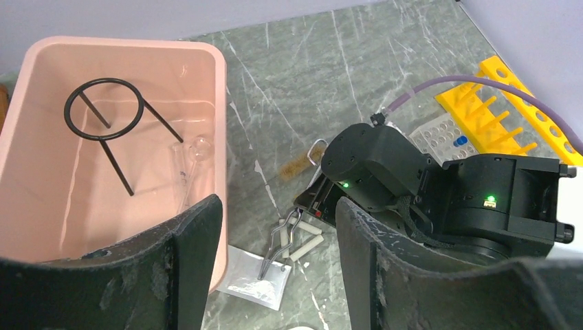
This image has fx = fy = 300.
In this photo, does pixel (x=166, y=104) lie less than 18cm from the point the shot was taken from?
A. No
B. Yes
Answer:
A. No
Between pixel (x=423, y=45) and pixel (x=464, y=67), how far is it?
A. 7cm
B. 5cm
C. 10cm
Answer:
C. 10cm
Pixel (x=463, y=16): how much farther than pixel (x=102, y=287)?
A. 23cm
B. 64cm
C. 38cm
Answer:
B. 64cm
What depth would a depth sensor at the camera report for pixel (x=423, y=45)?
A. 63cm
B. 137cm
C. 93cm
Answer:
A. 63cm
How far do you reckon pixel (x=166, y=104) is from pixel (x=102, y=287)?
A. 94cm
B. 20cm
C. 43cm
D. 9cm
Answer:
C. 43cm
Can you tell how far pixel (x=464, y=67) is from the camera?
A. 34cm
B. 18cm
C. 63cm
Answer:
C. 63cm
